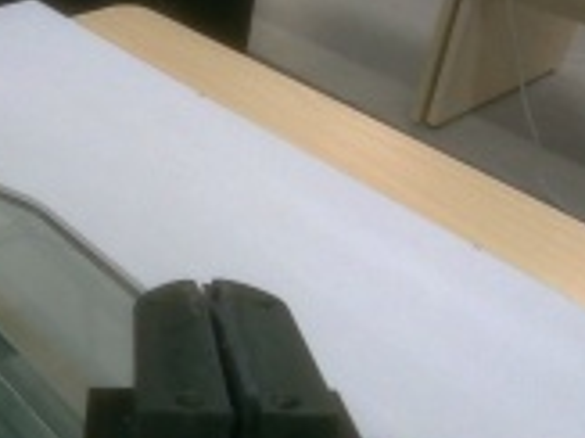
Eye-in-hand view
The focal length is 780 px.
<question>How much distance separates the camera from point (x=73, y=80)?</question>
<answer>Approx. 0.492 metres</answer>
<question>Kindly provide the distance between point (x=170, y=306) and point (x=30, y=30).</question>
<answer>Approx. 0.499 metres</answer>
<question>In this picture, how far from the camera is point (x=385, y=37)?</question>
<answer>Approx. 2.275 metres</answer>
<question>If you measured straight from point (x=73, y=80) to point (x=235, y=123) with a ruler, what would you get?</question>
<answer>Approx. 0.110 metres</answer>
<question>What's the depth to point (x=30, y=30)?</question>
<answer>Approx. 0.545 metres</answer>
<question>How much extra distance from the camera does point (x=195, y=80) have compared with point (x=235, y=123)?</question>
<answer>Approx. 0.086 metres</answer>
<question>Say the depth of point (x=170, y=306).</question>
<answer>Approx. 0.099 metres</answer>
